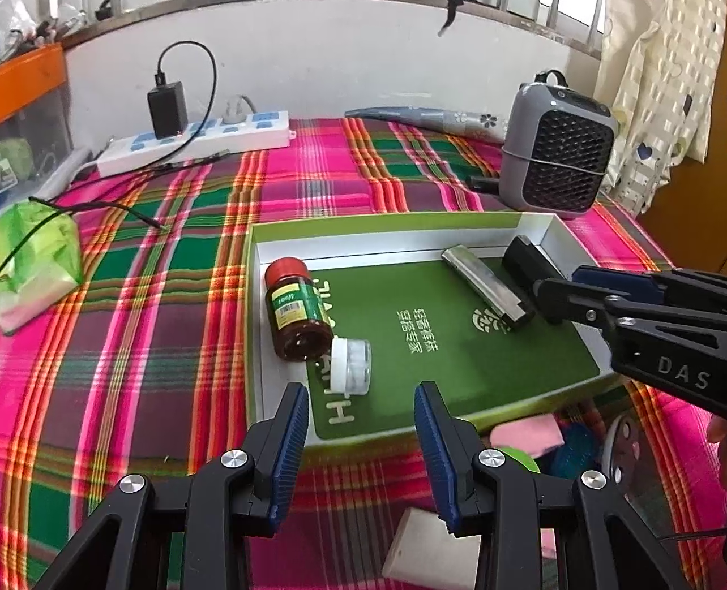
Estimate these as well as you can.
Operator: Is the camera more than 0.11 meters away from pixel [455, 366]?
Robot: yes
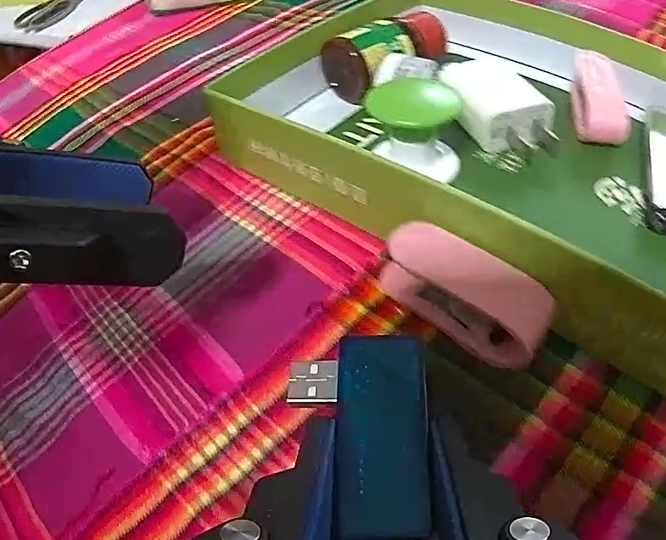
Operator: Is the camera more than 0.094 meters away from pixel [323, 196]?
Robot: yes
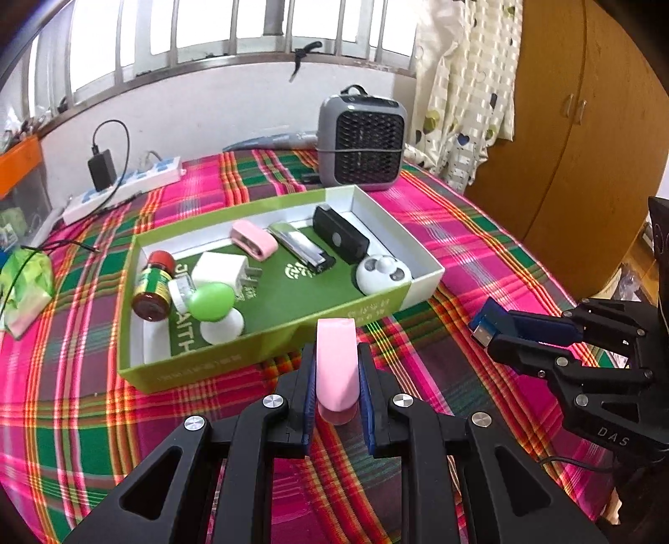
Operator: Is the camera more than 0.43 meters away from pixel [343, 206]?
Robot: no
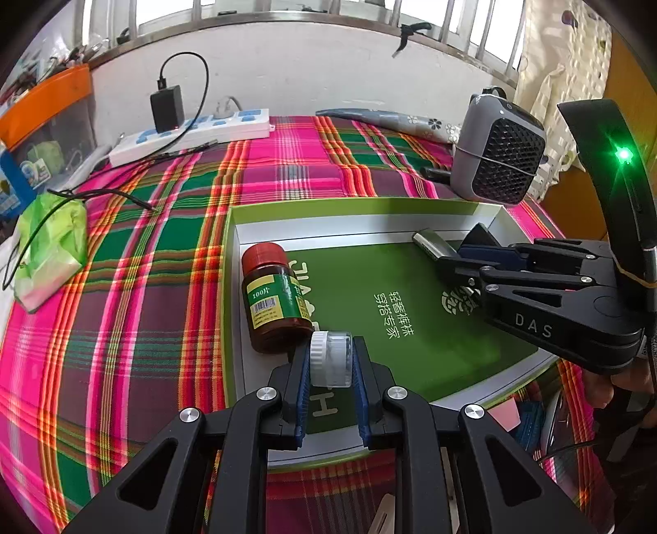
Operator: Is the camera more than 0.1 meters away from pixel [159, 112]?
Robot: yes
